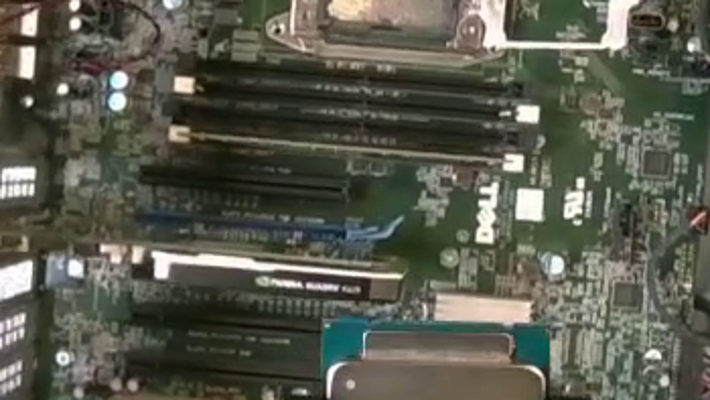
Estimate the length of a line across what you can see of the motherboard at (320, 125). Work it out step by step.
Actual size: about 28.5 cm
Edge pixels: (51, 107), (703, 152)
Size in the image = sqrt((703 - 51)^2 + (152 - 107)^2) = 654 px
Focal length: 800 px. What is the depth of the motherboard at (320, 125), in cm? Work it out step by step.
Depth = focal length * actual size / size in the image = 800 * 28.5 / 654 = 34.9 cm
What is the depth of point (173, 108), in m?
0.331
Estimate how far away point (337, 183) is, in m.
0.342
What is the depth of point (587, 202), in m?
0.350
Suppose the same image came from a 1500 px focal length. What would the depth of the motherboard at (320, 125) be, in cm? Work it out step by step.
Depth = focal length * actual size / size in the image = 1500 * 28.5 / 654 = 65.4 cm
